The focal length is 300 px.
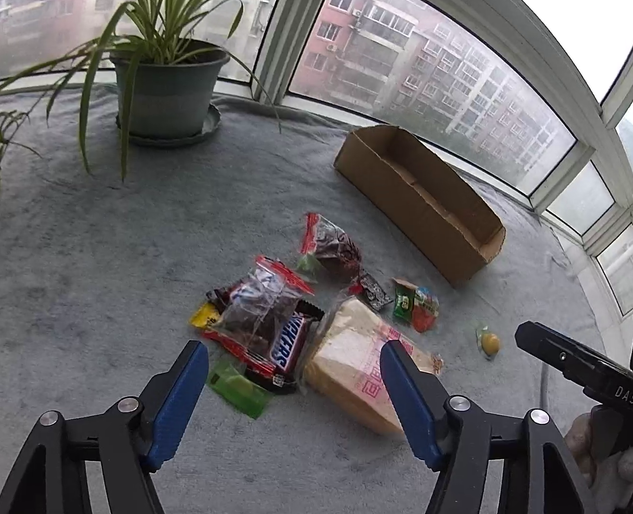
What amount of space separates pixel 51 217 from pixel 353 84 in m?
0.533

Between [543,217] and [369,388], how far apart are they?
1036mm

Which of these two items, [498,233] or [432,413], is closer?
[432,413]

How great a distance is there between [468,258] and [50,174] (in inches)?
20.13

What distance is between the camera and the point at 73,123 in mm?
288

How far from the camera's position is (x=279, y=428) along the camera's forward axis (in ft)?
0.620

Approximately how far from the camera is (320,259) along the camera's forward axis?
27.3cm

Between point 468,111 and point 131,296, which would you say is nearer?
point 131,296

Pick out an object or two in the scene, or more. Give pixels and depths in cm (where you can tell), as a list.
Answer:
- dark red bag (333,245): 26.7 cm
- clear red-edged bag (260,313)
- bagged bread slice (357,373): 19.8 cm
- potted spider plant (166,86): 25.2 cm
- empty cardboard box (422,202): 34.5 cm
- green wrapper (241,388): 18.9 cm

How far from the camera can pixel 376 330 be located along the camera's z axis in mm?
234

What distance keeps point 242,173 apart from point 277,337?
215 millimetres

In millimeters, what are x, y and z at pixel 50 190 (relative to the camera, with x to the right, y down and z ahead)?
(-285, -77, 219)

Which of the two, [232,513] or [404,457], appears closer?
[232,513]

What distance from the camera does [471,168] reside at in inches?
26.42

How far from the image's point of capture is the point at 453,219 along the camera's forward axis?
18.30 inches

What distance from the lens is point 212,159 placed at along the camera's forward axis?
1.108ft

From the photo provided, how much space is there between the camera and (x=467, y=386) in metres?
0.275

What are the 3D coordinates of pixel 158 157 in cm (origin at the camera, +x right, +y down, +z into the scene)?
(-18.8, -12.2, 30.7)
